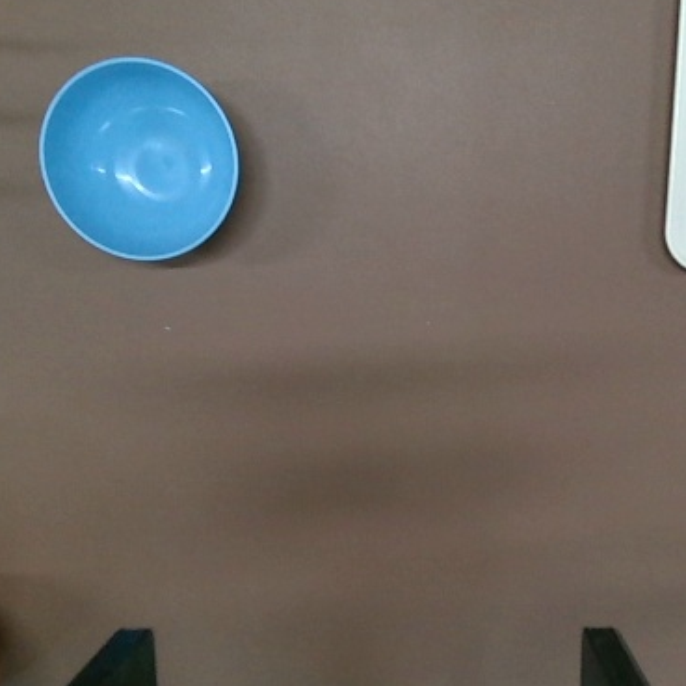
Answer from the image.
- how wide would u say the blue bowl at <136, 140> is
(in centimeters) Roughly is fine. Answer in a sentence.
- The blue bowl at <136, 140> measures 13 cm across.
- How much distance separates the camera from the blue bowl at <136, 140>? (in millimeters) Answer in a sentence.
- The camera sees the blue bowl at <136, 140> at a depth of 519 mm.
